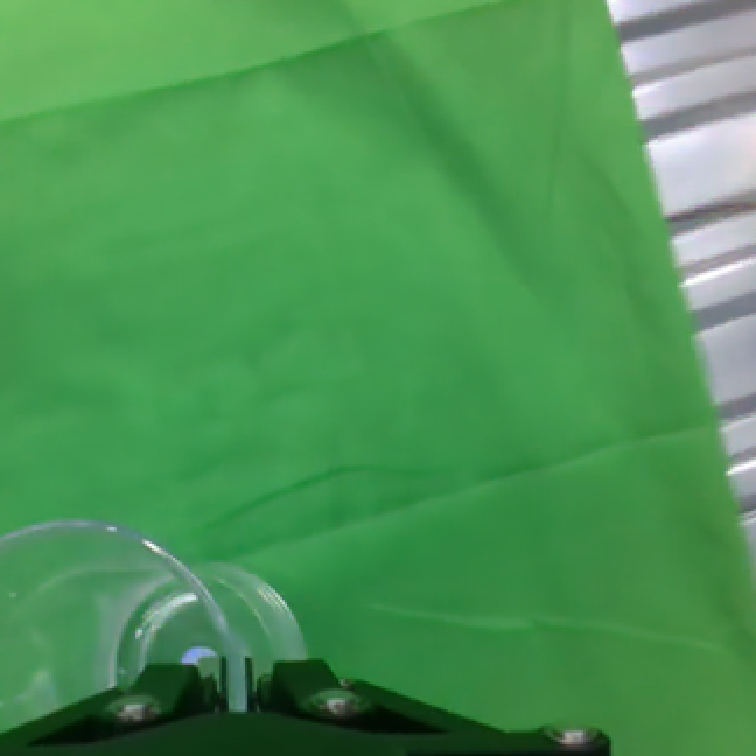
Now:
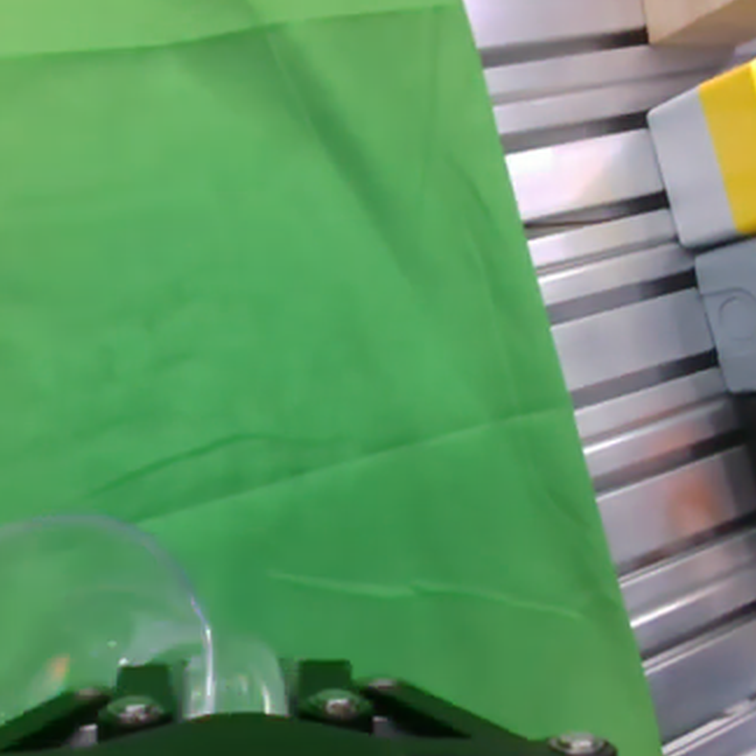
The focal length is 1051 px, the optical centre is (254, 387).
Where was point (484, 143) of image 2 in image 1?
[620, 133]
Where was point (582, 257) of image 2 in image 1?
[748, 248]
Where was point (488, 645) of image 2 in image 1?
[616, 675]
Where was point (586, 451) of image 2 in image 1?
[738, 469]
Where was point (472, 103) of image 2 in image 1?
[607, 90]
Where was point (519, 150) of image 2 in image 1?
[666, 134]
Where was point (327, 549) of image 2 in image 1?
[439, 579]
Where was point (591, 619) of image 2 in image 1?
[732, 651]
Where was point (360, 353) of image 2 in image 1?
[476, 376]
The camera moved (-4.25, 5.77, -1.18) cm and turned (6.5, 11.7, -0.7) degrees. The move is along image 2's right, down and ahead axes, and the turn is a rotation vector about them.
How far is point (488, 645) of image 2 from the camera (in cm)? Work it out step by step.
In image 1: (616, 675)
Lens distortion: small
With the camera's turn undone = (616, 675) rotated by (-6.5, -11.7, 0.7) degrees = (393, 794)
Shift in y = 794 - 645 = 149 px
Pixels from centre = 794 - 387 = 407 px
Depth = (focal length * move down - pixels from centre * move ahead) / shift = (1051 * 5.77 - 407 * (-1.18)) / 149 = (6064.27 - (-480.26)) / 149 = 6544.53 / 149 = 43.9 cm
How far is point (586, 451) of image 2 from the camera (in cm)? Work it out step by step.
In image 1: (738, 469)
Lens distortion: small
With the camera's turn undone = (738, 469) rotated by (-6.5, -11.7, 0.7) degrees = (500, 585)
Shift in y = 585 - 451 = 134 px
Pixels from centre = 585 - 387 = 198 px
Depth = (focal length * move down - pixels from centre * move ahead) / shift = (1051 * 5.77 - 198 * (-1.18)) / 134 = (6064.27 - (-233.64)) / 134 = 6297.91 / 134 = 47.0 cm
